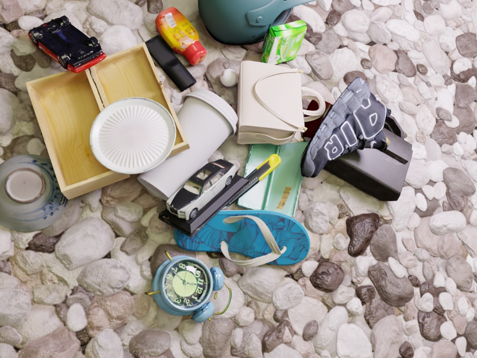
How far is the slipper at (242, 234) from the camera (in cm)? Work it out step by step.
Edge pixels: (174, 230), (309, 252)
True span across the line of sight ≈ 27.9 cm
Span in pixels = √((309 - 174)² + (252 - 230)²) = 137 px
Focal length ≈ 460 px
Depth = focal length × true span / span in pixels = 460 × 27.9 / 137 = 93.7 cm
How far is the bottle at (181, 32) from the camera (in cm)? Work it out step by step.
Edge pixels: (161, 11), (202, 61)
True span across the line of sight ≈ 14.6 cm
Span in pixels = √((202 - 161)² + (61 - 11)²) = 65 px
Depth = focal length × true span / span in pixels = 460 × 14.6 / 65 = 103.3 cm
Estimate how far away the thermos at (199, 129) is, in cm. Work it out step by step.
Edge pixels: (224, 99), (144, 186)
True span across the line of sight ≈ 24.3 cm
Span in pixels = √((224 - 144)² + (186 - 99)²) = 118 px
Depth = focal length × true span / span in pixels = 460 × 24.3 / 118 = 94.7 cm
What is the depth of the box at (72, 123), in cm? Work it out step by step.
Edge pixels: (45, 143), (169, 99)
True span across the line of sight ≈ 25.6 cm
Span in pixels = √((169 - 45)² + (143 - 99)²) = 132 px
Depth = focal length × true span / span in pixels = 460 × 25.6 / 132 = 89.2 cm
